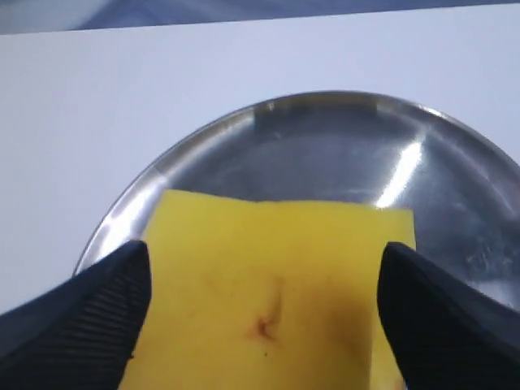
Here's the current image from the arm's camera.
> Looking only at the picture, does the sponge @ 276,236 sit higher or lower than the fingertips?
higher
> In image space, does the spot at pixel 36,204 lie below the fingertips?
no
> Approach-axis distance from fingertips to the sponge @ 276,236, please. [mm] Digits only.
55
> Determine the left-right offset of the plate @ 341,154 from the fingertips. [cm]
5.5 to the right
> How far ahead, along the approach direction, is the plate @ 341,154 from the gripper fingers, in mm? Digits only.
154
